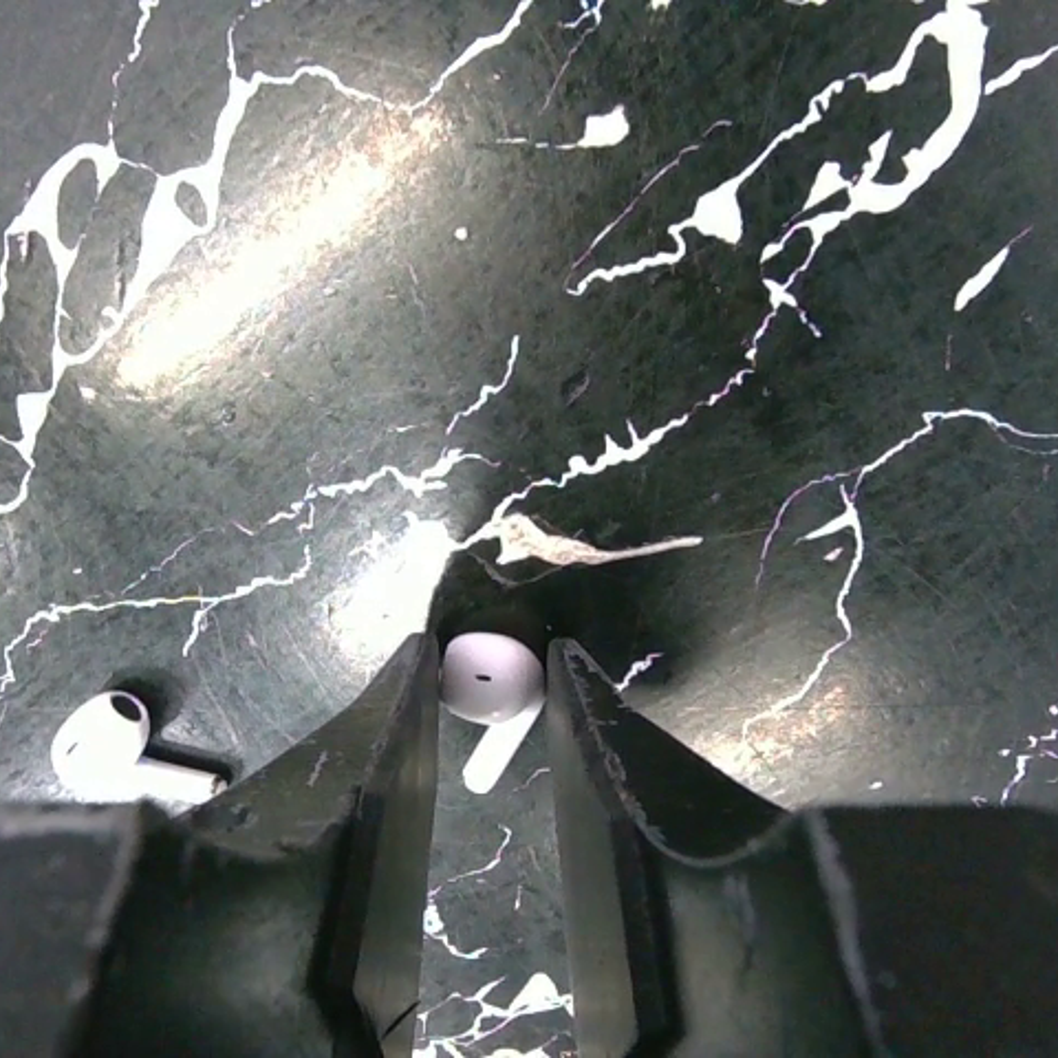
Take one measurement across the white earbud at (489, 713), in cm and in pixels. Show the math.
Physical size ≈ 1.5 cm
Edges: (452, 713), (538, 713)
Size in pixels = 538 − 452 = 86 px
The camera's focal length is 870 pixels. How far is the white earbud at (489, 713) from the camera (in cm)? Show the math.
Depth = focal length × physical size ÷ size in pixels = 870 × 1.5 ÷ 86 = 15.2 cm
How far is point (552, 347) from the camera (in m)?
0.14
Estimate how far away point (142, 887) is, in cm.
3.9
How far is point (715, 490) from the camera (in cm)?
14.0
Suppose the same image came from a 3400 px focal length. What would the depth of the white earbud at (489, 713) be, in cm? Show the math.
Depth = focal length × physical size ÷ size in pixels = 3400 × 1.5 ÷ 86 = 59.3 cm
